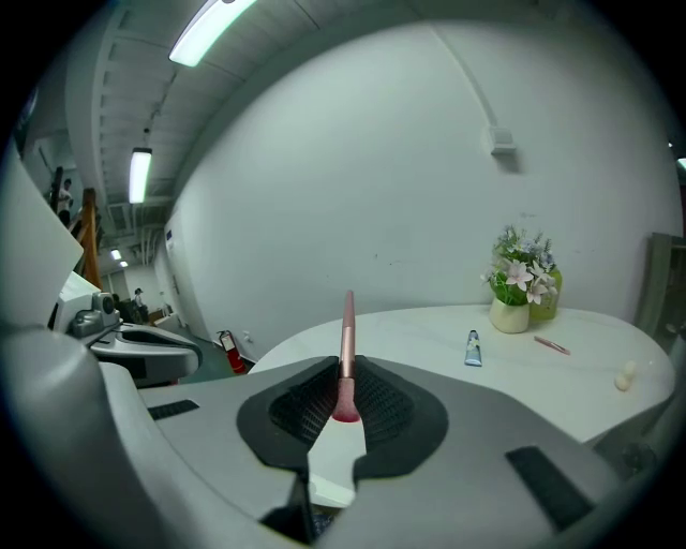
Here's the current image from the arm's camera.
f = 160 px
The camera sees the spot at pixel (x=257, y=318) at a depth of 44.7 in.
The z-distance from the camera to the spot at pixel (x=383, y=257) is 25.2 in.
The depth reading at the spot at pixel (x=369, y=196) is 23.7 in.
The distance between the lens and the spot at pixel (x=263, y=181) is 31.4 in.
